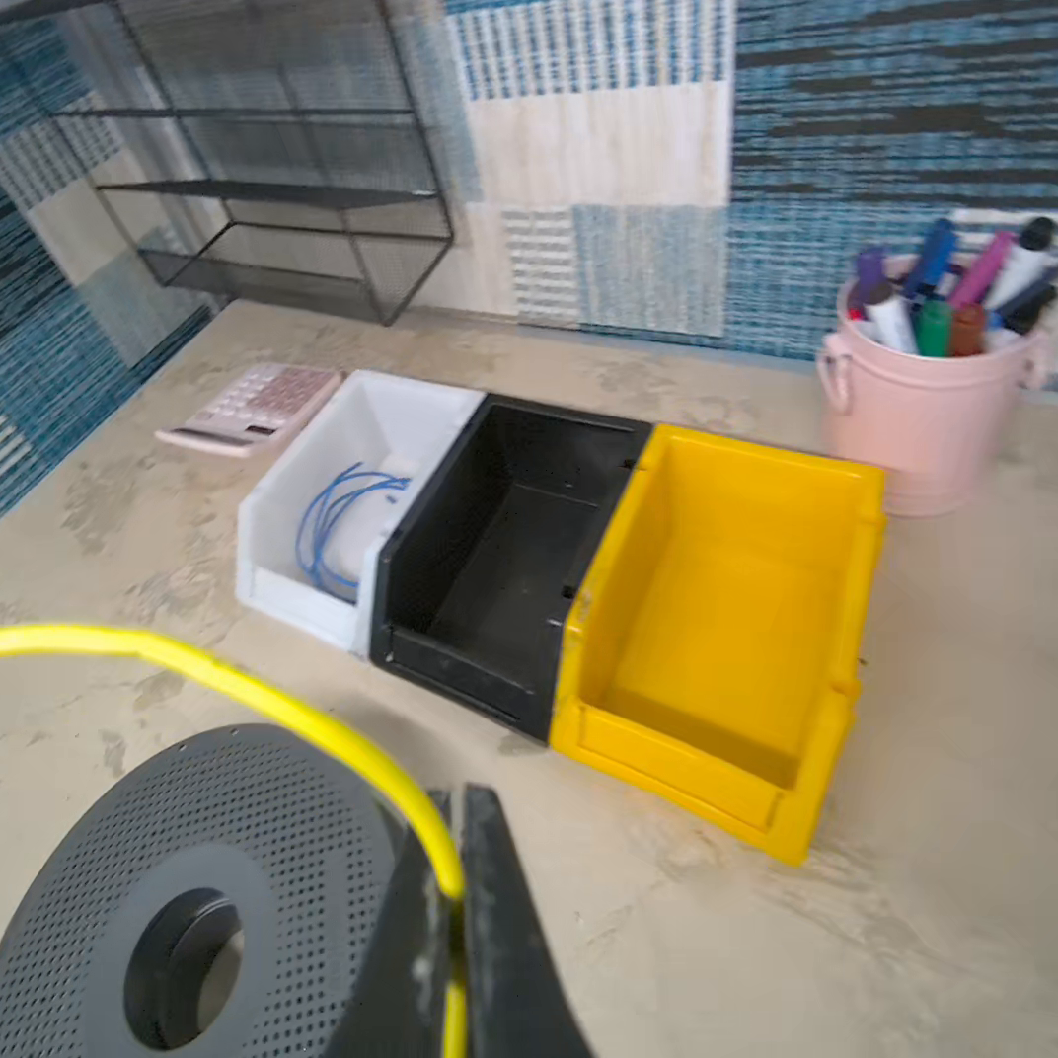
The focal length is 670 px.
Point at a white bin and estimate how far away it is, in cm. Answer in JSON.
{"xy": [390, 422], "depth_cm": 53.6}
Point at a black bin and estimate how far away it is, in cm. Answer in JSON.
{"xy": [489, 550], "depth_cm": 47.3}
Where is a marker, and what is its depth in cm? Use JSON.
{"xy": [883, 303], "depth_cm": 35.6}
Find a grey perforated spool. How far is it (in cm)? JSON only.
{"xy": [245, 817], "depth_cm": 32.2}
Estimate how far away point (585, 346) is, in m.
0.606
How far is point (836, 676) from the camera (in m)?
0.285
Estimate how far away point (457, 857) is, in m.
0.079
